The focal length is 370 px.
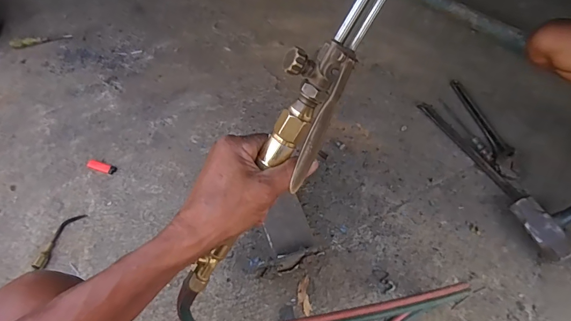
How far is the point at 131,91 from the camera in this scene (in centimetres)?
112.3

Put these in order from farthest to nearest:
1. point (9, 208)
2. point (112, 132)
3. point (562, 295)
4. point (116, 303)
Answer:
1. point (112, 132)
2. point (9, 208)
3. point (562, 295)
4. point (116, 303)

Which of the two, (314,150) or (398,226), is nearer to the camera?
(314,150)

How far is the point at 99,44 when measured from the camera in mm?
1230

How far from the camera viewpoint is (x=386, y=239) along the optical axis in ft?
2.916

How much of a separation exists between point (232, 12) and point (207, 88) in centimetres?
39.3

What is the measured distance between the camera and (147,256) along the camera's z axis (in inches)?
11.92

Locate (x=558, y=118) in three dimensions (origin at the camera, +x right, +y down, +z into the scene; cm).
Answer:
(79.5, -12.2, 108.0)

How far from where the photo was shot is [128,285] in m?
0.297

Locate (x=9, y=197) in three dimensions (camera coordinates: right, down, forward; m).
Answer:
(-0.694, 0.093, 0.923)

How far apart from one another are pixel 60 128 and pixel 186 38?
0.491 metres

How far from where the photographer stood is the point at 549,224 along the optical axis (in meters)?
0.840

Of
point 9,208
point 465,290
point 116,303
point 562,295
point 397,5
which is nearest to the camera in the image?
point 116,303

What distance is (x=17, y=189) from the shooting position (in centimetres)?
93.4

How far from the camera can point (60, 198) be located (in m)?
0.926

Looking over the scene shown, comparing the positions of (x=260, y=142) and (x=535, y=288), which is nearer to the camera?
(x=260, y=142)

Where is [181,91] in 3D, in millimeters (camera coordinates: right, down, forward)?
(-317, -211, 1118)

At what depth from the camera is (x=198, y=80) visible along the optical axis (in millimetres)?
1140

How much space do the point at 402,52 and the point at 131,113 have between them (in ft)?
2.967

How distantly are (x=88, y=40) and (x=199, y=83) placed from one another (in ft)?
1.455

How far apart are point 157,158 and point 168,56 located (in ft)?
1.310

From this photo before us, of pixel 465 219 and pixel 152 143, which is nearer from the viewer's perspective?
pixel 465 219

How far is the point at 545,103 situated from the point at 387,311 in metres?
0.897
